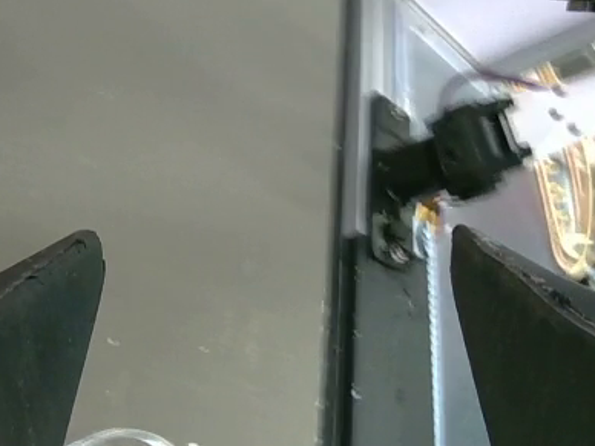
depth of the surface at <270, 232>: 50.6 cm
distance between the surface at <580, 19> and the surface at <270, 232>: 59.4 cm
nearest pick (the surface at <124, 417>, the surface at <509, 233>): The surface at <124, 417>
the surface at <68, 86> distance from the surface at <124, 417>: 21.8 cm
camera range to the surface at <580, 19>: 81.8 cm
